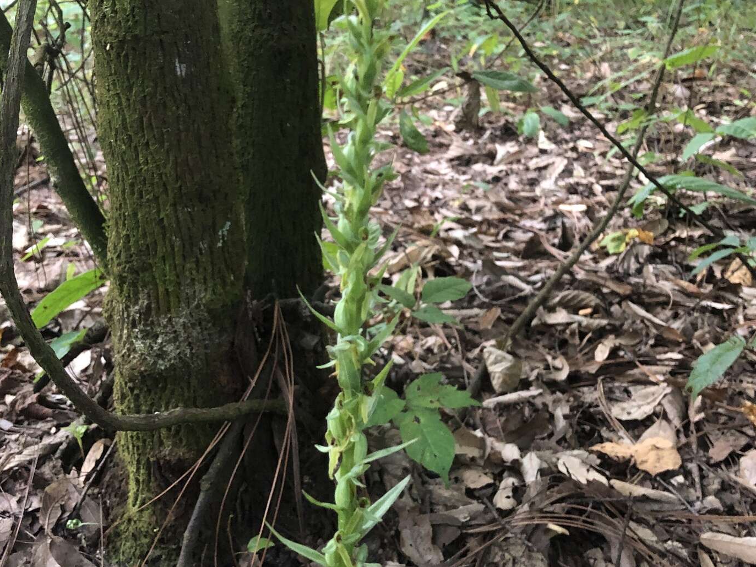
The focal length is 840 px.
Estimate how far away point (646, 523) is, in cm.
68.6
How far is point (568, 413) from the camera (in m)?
0.799
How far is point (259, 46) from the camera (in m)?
0.677
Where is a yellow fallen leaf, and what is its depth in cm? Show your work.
Location: (645, 453)
Edges: (592, 447), (681, 460)
Span in pixels = sqrt((681 - 592)^2 + (460 - 447)^2) = 90 px
True span ≈ 7.9 cm
Depth = focal length * true span / span in pixels = 840 * 7.9 / 90 = 73.7 cm
